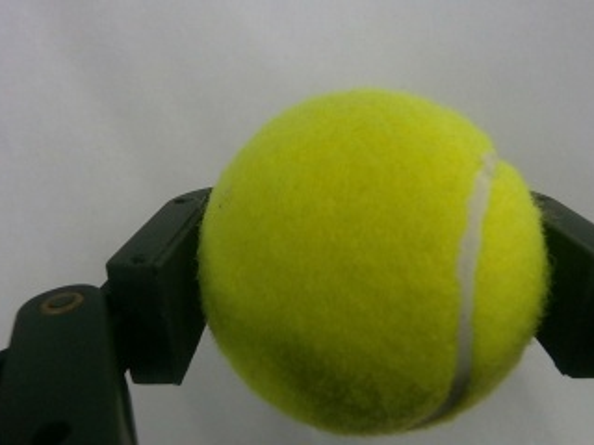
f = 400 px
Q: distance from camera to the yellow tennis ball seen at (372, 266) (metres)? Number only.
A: 0.06
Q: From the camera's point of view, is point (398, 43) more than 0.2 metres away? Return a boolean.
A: false
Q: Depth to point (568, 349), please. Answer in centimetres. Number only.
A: 8
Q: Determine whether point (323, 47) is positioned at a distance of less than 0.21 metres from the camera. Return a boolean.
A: true
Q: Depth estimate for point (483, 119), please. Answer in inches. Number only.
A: 5
